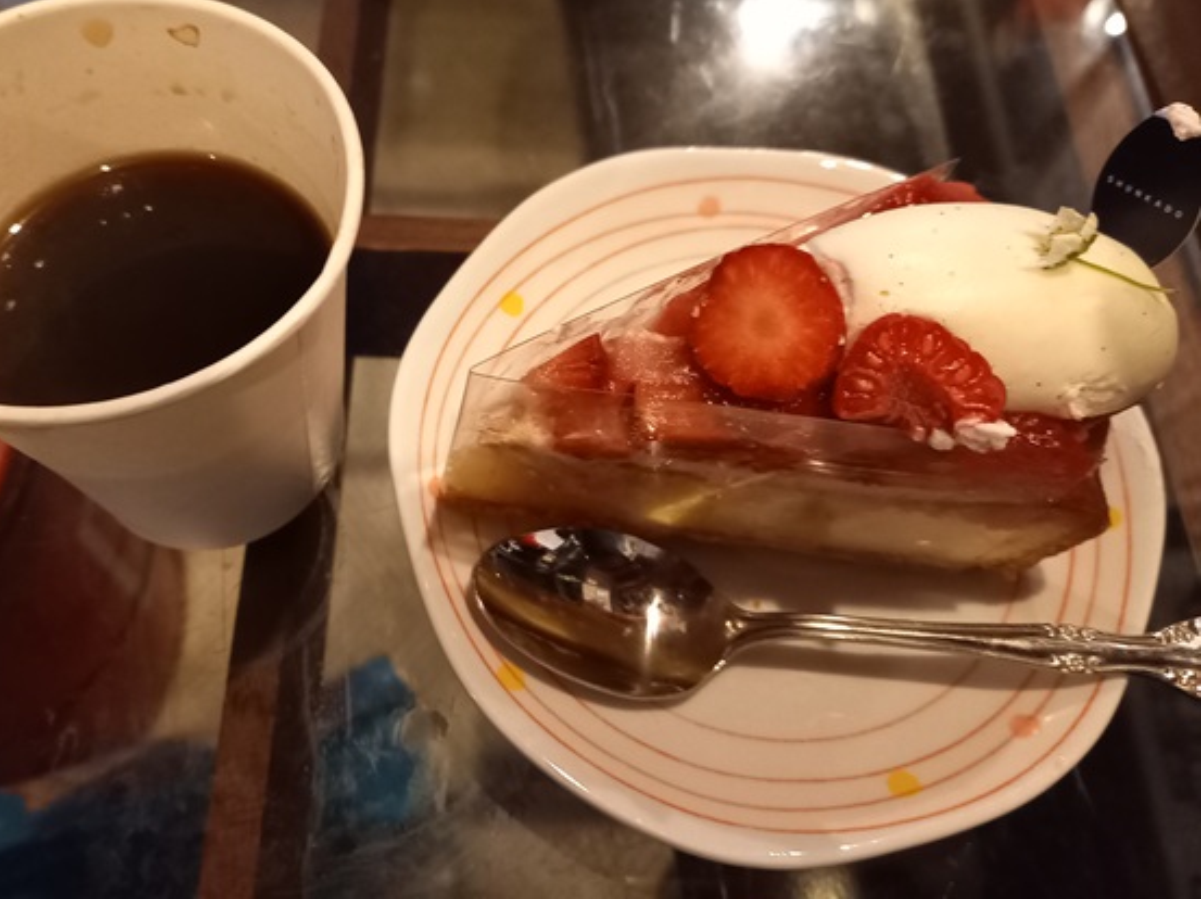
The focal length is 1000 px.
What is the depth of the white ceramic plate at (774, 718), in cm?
22.2
